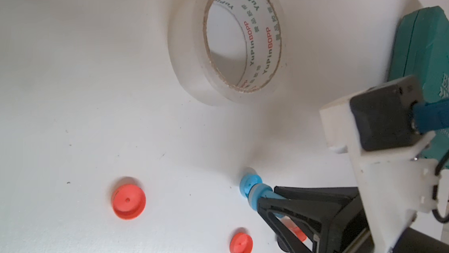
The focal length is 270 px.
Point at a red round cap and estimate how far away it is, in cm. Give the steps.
Position in the image: (129, 200)
Opposite edges: (112, 201), (145, 201)
Apparent size = 145 - 112 = 33 px
Physical size ≈ 2.6 cm
Depth = focal length · physical size / apparent size = 270 · 2.6 / 33 = 21.3 cm
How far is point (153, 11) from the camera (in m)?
0.217
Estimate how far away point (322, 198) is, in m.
0.225
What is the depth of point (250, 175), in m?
0.284
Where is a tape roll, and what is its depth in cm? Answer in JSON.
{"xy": [225, 37], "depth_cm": 25.6}
